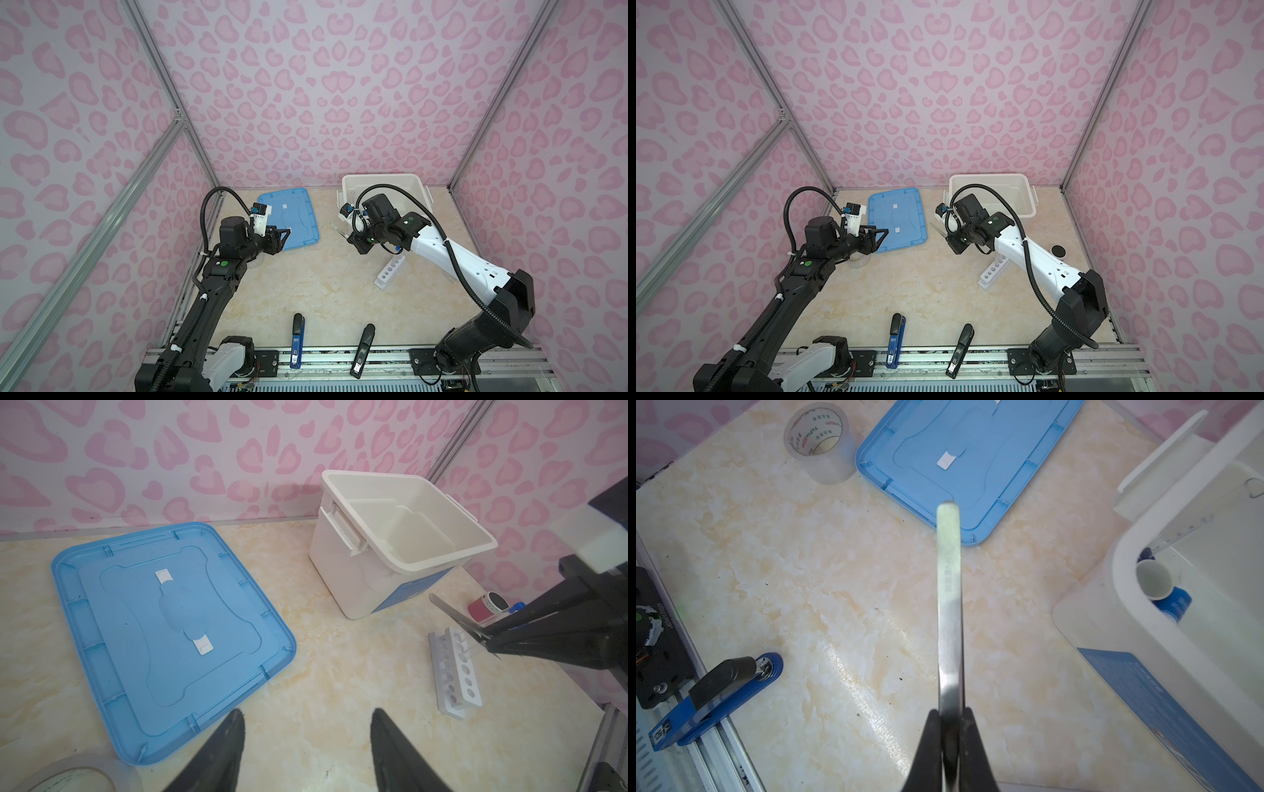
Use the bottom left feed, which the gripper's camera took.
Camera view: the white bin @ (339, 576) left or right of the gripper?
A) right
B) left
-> A) right
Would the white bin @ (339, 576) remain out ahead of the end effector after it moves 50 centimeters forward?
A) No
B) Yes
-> A) No
